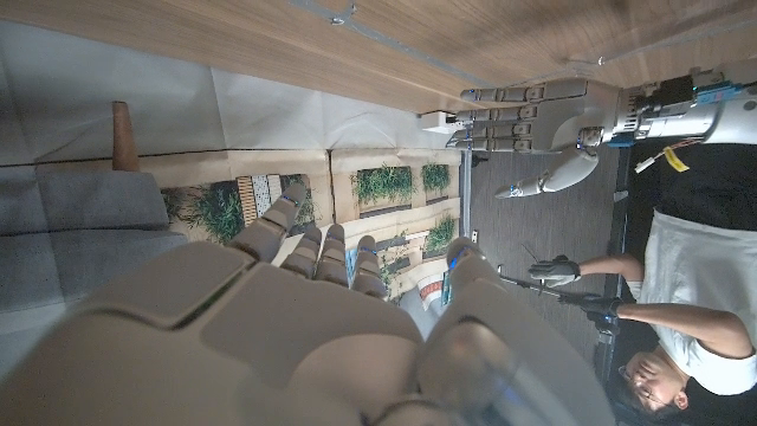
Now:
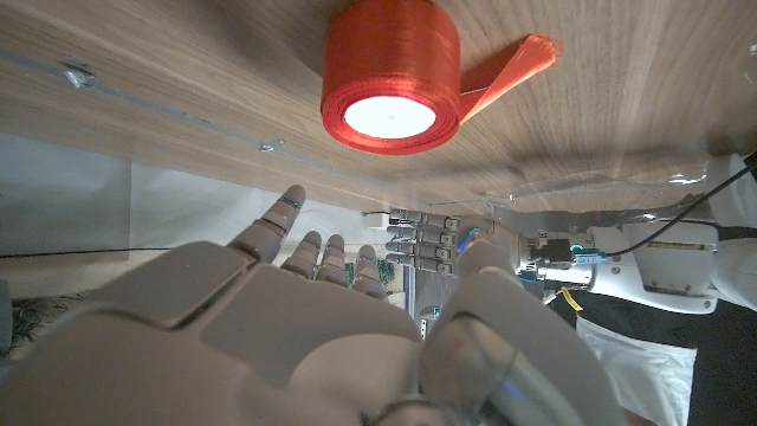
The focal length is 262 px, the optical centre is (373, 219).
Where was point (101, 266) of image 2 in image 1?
[210, 163]
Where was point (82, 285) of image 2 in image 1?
[201, 178]
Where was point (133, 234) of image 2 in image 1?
[227, 136]
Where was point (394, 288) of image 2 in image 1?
[449, 193]
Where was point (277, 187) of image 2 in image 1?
[336, 85]
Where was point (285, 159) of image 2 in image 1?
[352, 37]
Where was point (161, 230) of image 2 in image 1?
[246, 132]
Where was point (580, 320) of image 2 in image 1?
[660, 215]
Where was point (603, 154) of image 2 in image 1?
out of view
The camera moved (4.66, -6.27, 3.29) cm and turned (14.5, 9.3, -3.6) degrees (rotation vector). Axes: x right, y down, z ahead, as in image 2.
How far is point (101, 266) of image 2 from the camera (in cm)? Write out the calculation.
Same point in image 1: (210, 163)
Lens distortion: small
Without the rotation = (210, 163) rotated by (-14.5, -9.3, 3.6) degrees = (152, 215)
Shift in x = 152 - 101 = 51 px
Pixels from centre = 152 - 373 = -221 px
Depth = (focal length · move right - pixels from centre · move ahead) / shift = (262 · 4.66 - (-221) · 3.29) / 51 = (1220.92 - (-727.09)) / 51 = 1948.01 / 51 = 38.2 cm
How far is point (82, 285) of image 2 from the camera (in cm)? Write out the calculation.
Same point in image 1: (201, 178)
Lens distortion: small
Without the rotation = (201, 178) rotated by (-14.5, -9.3, 3.6) degrees = (137, 230)
Shift in x = 137 - 82 = 55 px
Pixels from centre = 137 - 373 = -236 px
Depth = (focal length · move right - pixels from centre · move ahead) / shift = (262 · 4.66 - (-236) · 3.29) / 55 = (1220.92 - (-776.44)) / 55 = 1997.36 / 55 = 36.3 cm
